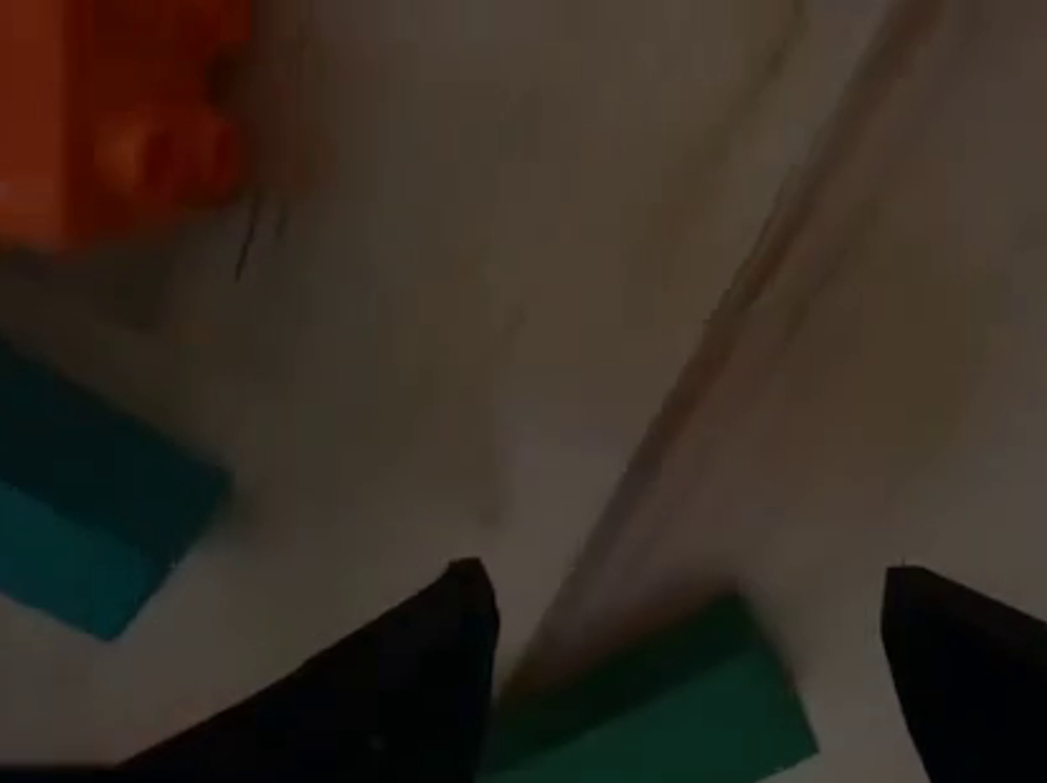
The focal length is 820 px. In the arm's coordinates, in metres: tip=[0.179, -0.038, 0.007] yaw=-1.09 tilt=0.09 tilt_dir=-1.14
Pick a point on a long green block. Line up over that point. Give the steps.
Long green block: pixel (680, 723)
Going straight down, the gripper lands at: (683, 549)
Offset right in the picture ≈ -0.002 m
Offset up in the picture ≈ -0.024 m
Picture right, in the arm's axes = (cos(yaw), sin(yaw)) = (cos(-1.09), sin(-1.09)) = (0.462, -0.887)
Picture up, in the arm's axes = (-sin(yaw), cos(yaw)) = (0.887, 0.462)
Move = offset right × picture right + offset up × picture up = -0.002 × (0.462, -0.887) + (-0.024) × (0.887, 0.462) = (-0.022, -0.009) m
Target = tip + move = (0.179, -0.038) + (-0.022, -0.009) = (0.157, -0.047) m
Length of the move = √((-0.022)² + (-0.009)²) = 0.024 m
Lined up before the move (within 0.02 m)? 0.024 ≥ 0.02, so no
